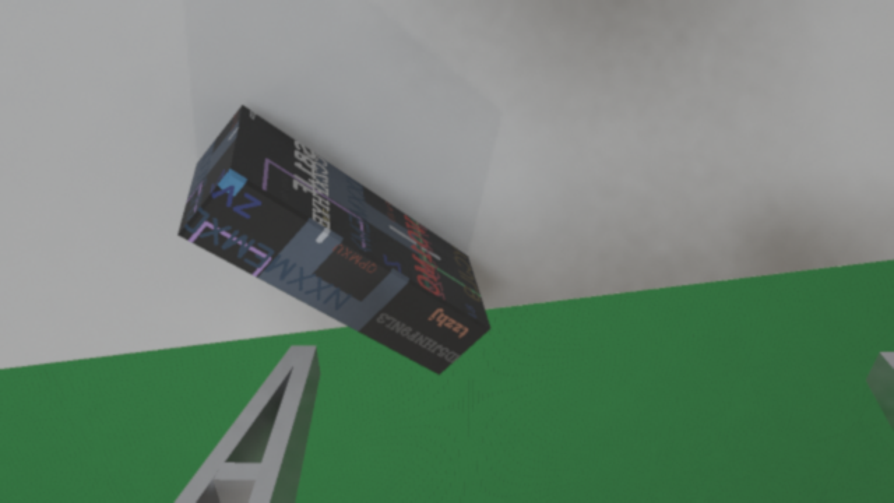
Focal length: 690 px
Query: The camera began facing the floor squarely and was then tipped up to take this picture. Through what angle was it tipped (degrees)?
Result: Approx. 37°
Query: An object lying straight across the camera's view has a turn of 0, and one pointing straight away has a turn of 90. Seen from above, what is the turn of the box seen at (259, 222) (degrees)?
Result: Approx. 43°
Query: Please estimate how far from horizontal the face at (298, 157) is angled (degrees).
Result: Approx. 90°
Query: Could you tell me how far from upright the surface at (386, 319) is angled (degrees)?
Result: Approx. 90°
